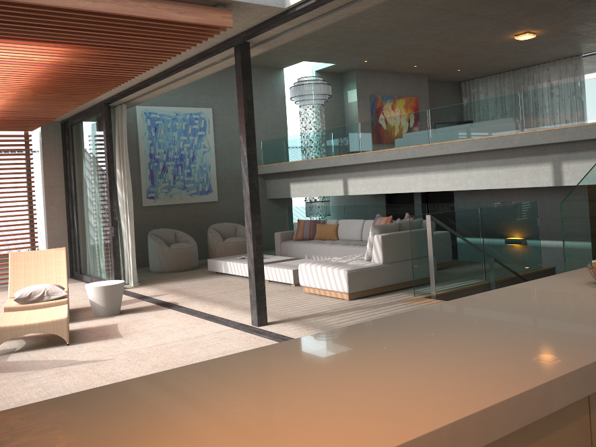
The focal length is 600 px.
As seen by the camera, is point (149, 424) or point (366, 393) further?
point (366, 393)

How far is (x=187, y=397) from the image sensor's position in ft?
4.89

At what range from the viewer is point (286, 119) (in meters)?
14.2

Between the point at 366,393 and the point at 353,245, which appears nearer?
the point at 366,393

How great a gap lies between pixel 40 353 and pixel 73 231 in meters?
5.80

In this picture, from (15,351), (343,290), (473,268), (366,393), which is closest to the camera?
(366,393)

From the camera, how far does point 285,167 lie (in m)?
12.7

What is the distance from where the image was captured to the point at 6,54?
523cm

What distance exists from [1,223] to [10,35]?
10988 mm

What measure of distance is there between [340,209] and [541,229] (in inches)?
159

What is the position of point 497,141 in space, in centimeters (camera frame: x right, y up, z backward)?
(282, 117, -838)

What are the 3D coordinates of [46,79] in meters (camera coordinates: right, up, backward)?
(-2.74, 1.58, -6.38)

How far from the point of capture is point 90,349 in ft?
19.0

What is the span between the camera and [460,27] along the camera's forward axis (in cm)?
1134

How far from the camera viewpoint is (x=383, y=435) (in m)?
1.20

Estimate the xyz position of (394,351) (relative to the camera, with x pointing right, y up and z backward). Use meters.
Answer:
(0.28, -0.37, -1.77)

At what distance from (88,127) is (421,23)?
6.23m

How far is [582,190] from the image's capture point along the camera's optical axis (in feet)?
18.2

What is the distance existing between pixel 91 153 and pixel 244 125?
4725 millimetres

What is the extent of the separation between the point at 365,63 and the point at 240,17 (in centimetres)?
943

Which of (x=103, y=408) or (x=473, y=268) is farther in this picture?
(x=473, y=268)

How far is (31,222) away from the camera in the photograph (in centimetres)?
1094

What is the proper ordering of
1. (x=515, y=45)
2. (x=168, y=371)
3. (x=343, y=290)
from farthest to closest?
(x=515, y=45) > (x=343, y=290) > (x=168, y=371)
